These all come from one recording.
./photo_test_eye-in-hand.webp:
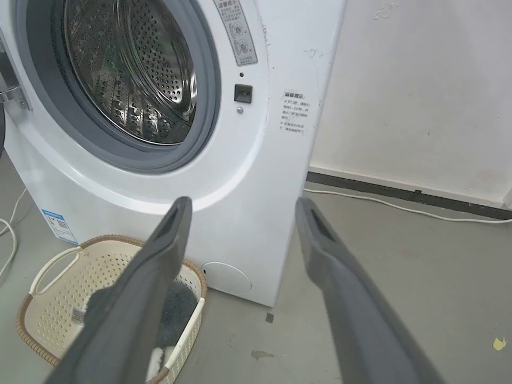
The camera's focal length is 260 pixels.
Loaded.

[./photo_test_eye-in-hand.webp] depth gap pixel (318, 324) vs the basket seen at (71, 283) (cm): 8.6
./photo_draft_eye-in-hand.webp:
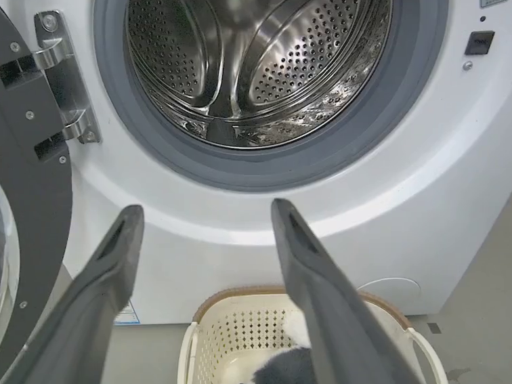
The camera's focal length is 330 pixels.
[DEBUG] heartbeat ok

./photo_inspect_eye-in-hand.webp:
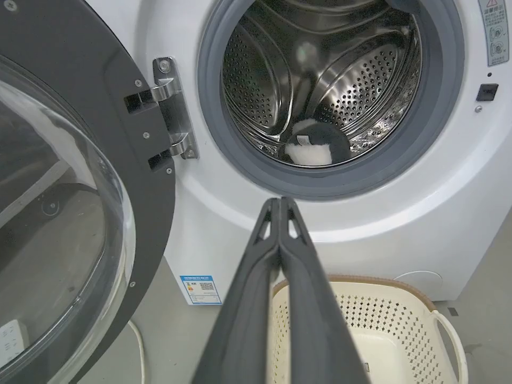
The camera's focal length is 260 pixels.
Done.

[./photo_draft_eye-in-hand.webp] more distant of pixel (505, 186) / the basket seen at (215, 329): basket seen at (215, 329)
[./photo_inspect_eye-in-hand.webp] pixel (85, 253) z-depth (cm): 31.2
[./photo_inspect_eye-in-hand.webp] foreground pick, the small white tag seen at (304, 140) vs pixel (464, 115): pixel (464, 115)
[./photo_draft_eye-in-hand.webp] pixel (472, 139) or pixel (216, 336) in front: pixel (472, 139)
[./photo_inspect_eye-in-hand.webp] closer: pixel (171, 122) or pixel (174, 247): pixel (171, 122)
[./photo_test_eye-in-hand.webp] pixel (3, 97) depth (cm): 39.4
